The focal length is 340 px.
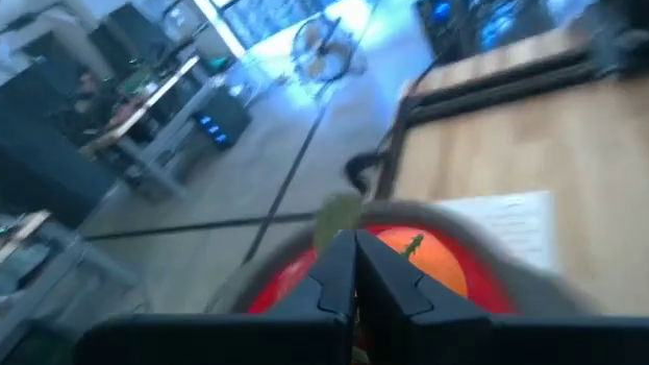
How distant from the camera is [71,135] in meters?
3.306

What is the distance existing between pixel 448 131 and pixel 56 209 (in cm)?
404.8

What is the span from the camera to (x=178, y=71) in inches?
127.13

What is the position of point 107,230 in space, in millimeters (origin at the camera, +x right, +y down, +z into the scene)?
(-2232, 500, 3457)

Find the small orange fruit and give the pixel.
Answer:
(421, 264)

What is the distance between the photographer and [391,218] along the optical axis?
21.3 centimetres

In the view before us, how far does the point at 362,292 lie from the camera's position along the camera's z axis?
87mm

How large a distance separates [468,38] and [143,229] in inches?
117.18

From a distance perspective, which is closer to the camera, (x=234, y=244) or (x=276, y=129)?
(x=234, y=244)

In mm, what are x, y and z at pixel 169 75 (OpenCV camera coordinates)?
(-1491, -1025, 3243)

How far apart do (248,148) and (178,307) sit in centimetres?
152.9

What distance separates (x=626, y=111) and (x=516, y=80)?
0.532 feet

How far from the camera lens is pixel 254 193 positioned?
2.430 metres

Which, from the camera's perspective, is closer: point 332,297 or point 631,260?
point 332,297

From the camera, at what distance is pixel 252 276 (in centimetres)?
23.8

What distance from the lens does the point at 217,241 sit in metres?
2.244

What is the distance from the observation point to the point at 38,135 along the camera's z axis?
3.290 meters

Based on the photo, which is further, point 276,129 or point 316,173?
point 276,129
